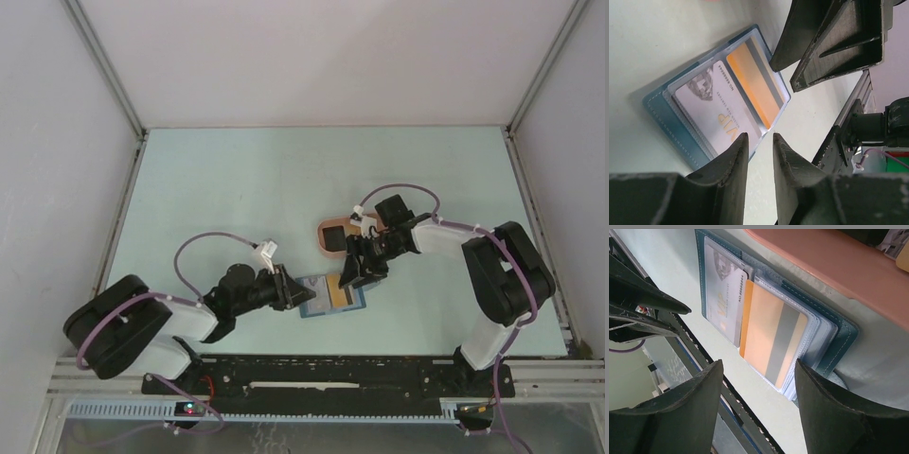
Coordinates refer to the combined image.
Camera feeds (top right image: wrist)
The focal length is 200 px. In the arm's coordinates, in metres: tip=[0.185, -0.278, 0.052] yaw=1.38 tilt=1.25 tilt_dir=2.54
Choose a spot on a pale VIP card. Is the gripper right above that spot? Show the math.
Pale VIP card: pixel (712, 109)
Going straight down, the gripper lands at: (727, 139)
Gap right in the picture ~ -0.017 m
Gap up in the picture ~ 0.023 m
Picture right, in the arm's axes = (cos(yaw), sin(yaw)) = (cos(1.38), sin(1.38)) = (0.190, 0.982)
Picture up, in the arm's axes = (-sin(yaw), cos(yaw)) = (-0.982, 0.190)
Move = gap right * picture right + gap up * picture up = -0.017 * (0.190, 0.982) + 0.023 * (-0.982, 0.190) = (-0.026, -0.012) m
New position = tip + move = (0.185, -0.278) + (-0.026, -0.012) = (0.159, -0.290) m
Distance to move = sqrt((-0.026)**2 + (-0.012)**2) = 0.029 m
Lined up (within 0.02 m)? 0.029 >= 0.02, so no
